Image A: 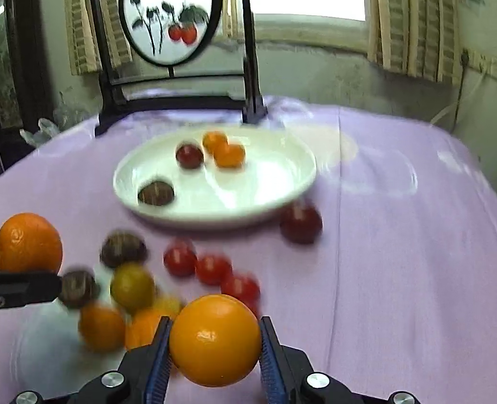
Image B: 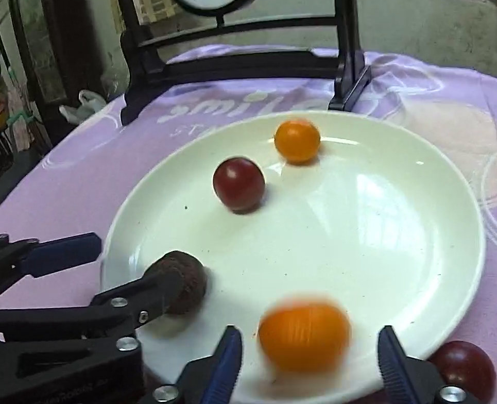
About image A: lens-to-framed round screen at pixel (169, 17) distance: 48 cm
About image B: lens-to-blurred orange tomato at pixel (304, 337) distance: 12 cm
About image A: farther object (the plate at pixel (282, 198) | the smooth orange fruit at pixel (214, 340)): the plate
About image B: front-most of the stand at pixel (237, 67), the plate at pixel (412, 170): the plate
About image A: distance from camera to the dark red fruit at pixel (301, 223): 27 cm
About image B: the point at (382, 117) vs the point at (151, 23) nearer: the point at (382, 117)
